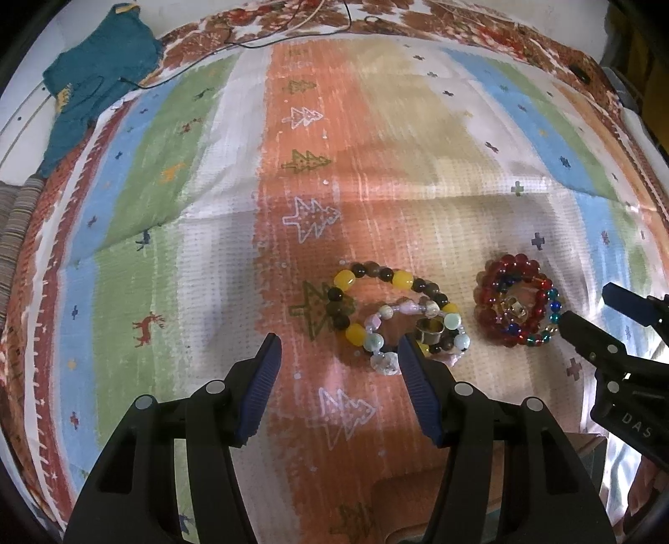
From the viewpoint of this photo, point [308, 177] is 7.8 inches away.
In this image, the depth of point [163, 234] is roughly 7.0 inches.
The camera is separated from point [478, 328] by 6.2 inches.
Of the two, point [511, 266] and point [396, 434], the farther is point [511, 266].
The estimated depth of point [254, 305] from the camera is 6.3 inches.
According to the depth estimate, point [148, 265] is 6.7 inches from the camera.
